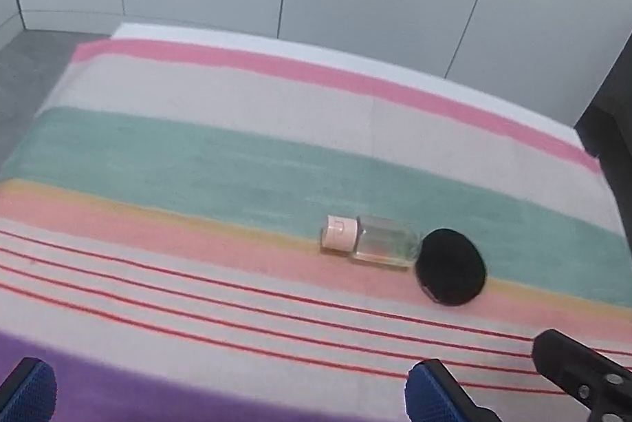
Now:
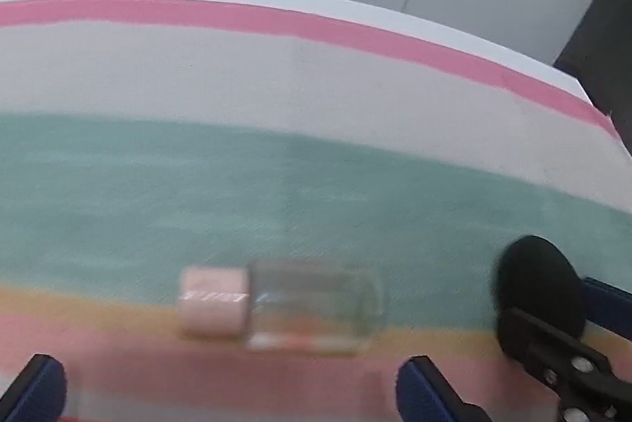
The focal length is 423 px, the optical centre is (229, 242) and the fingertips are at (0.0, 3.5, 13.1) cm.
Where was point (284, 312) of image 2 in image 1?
[372, 244]
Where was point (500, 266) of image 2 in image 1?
[491, 243]
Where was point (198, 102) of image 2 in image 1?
[319, 133]
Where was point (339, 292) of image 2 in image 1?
[399, 239]
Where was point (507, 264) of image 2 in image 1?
[495, 242]
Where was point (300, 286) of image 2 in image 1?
[380, 233]
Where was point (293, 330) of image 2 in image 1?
[376, 253]
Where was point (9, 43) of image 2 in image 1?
[186, 76]
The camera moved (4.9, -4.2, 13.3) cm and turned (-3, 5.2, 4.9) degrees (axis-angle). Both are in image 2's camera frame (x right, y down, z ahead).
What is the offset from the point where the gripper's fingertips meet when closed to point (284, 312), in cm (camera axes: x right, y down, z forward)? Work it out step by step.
Same point in image 1: (372, 244)
Lens distortion: small
Corrected for the turn = (372, 244) rotated by (3, -5.2, -4.9) degrees = (329, 212)
Shift in y = 212 − 312 = -100 px
Pixels from centre = 212 − 242 = -30 px
Depth = (focal length × move down − pixels from centre × move ahead) / shift = (423 × (-4.2) − (-30) × 13.3) / (-100) = (-1776.6 − (-399)) / (-100) = -1377.6 / (-100) = 13.8 cm
Right of the camera = (x − centre x) × depth / focal length = (284 − 229) × 13.8 / 423 = 1.8 cm
Down from the camera = (y − centre y) × depth / focal length = (312 − 242) × 13.8 / 423 = 2.3 cm
Offset = (right, down, depth) − fingertips = (1.8, 2.3, 13.8) − (0.0, 3.5, 13.1) = (1.8, -1.2, 0.7) cm
If I closed now, would that point be between the fingertips? maybe
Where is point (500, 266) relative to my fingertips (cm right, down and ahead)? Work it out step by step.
Same point in image 1: (491, 243)
Lens distortion: too large to triangulate
Depth ≈ 15.0 cm
Right of the camera ≈ 11.3 cm
Down from the camera ≈ 1.0 cm
Offset = (right, down, depth) − fingertips = (11.3, 1.0, 15.0) − (0.0, 3.5, 13.1) = (11.3, -2.5, 1.9) cm
If I closed now, would that point be between the fingertips? no
